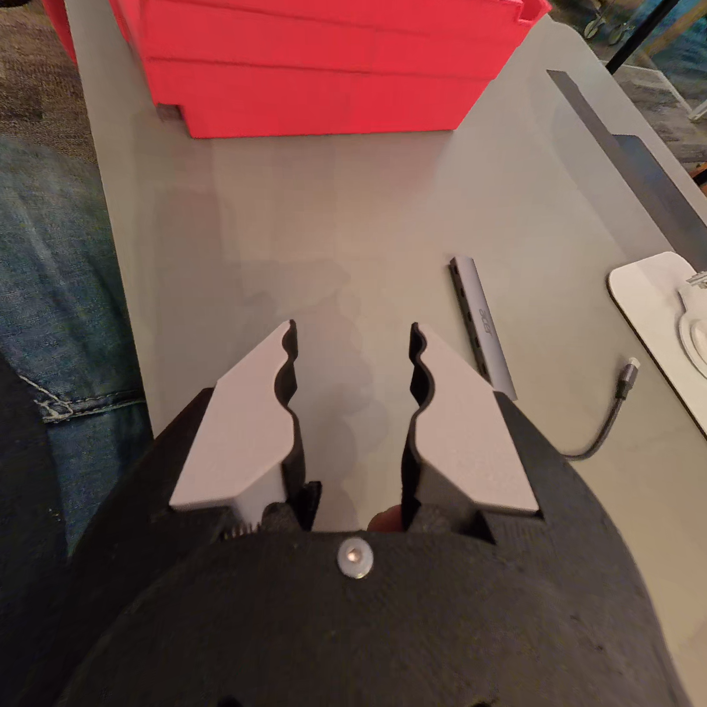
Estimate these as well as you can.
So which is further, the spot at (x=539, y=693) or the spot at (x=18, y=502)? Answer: spot at (x=18, y=502)
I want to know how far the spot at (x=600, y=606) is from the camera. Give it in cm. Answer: 4.8
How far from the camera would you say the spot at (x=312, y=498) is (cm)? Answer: 16.2
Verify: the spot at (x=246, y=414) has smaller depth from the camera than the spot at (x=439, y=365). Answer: yes
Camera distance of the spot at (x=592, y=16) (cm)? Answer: 267.4
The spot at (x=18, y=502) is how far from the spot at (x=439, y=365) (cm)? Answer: 20.4
